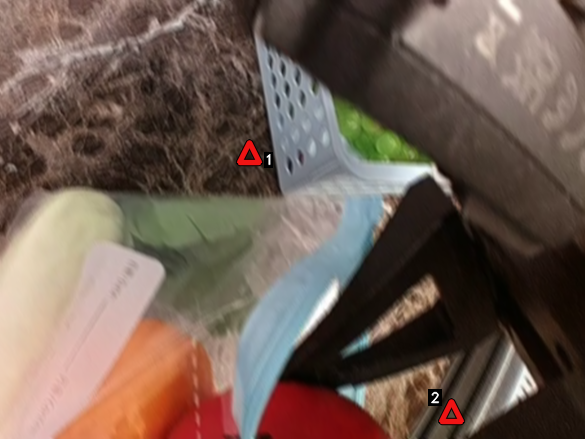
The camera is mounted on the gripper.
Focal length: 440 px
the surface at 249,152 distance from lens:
0.288 metres
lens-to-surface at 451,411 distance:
0.319 metres
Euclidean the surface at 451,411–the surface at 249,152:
0.253 metres
